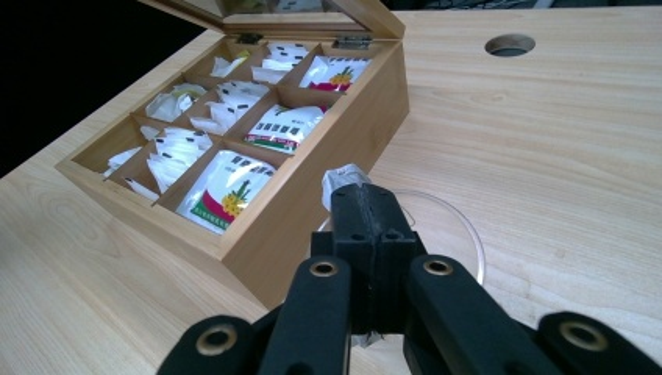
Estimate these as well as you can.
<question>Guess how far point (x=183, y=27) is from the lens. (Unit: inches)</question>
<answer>It's 35 in away.</answer>
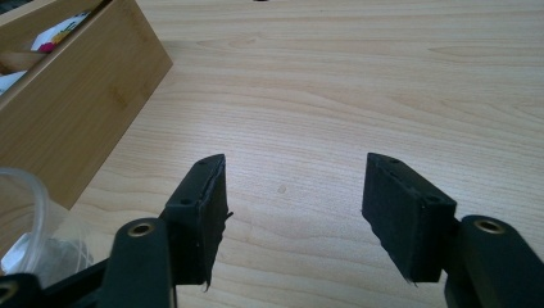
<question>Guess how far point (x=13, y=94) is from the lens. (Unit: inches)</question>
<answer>It's 6 in away.</answer>
